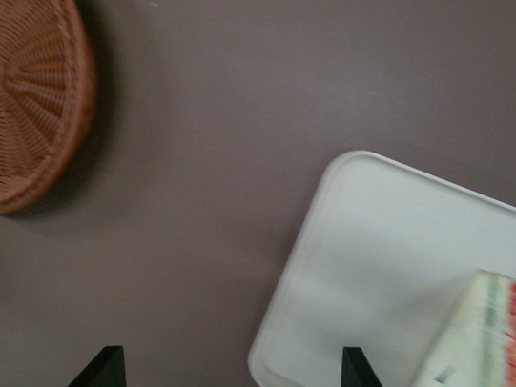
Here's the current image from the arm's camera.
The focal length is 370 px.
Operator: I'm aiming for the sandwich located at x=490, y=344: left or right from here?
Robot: Right.
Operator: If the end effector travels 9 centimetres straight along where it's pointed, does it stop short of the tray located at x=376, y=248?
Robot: Yes.
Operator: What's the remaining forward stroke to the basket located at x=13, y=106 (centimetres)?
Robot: 27.4 centimetres.
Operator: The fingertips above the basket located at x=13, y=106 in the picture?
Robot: No.
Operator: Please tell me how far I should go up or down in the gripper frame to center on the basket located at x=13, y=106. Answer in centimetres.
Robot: 15.1 centimetres up.
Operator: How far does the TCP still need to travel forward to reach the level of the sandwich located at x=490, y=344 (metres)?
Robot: 0.161 metres.
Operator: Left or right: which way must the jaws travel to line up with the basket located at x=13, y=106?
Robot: Left.
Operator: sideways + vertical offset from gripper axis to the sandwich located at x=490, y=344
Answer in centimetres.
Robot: 22.0 centimetres right, 7.7 centimetres down.
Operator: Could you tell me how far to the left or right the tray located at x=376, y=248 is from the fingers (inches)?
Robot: 4.7 inches right.
